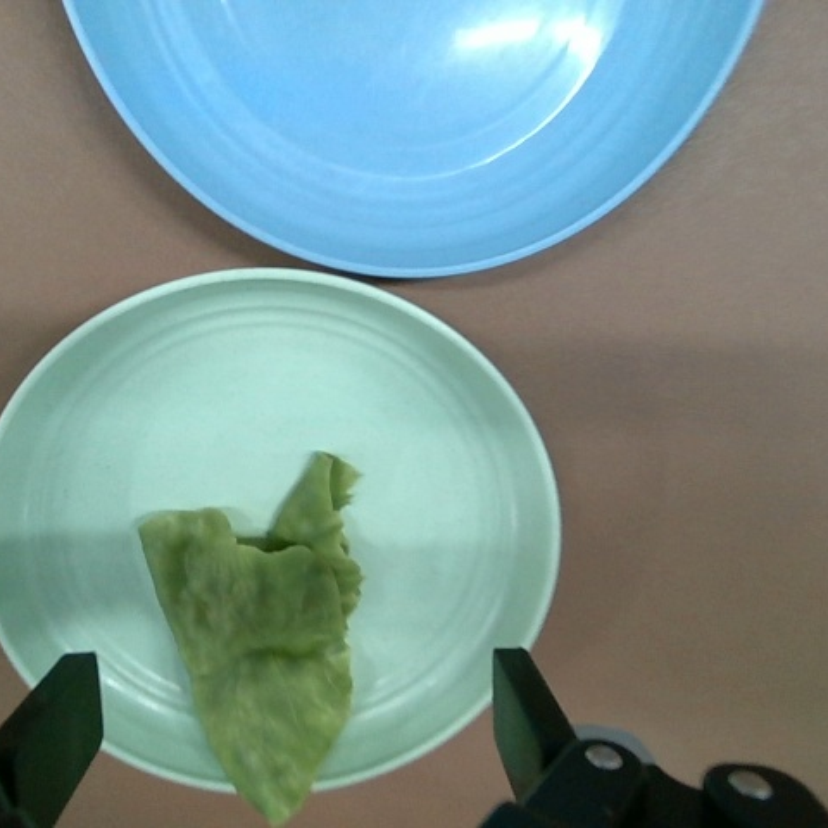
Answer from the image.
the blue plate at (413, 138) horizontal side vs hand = right
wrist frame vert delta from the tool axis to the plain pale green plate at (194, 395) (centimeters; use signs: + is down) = -6
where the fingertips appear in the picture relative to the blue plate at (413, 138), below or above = below
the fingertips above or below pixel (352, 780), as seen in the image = above
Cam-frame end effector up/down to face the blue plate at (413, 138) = up
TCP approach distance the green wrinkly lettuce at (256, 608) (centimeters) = 7
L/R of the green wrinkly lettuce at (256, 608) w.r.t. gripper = left
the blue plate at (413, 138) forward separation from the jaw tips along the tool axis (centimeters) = 6
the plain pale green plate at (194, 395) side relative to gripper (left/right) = left
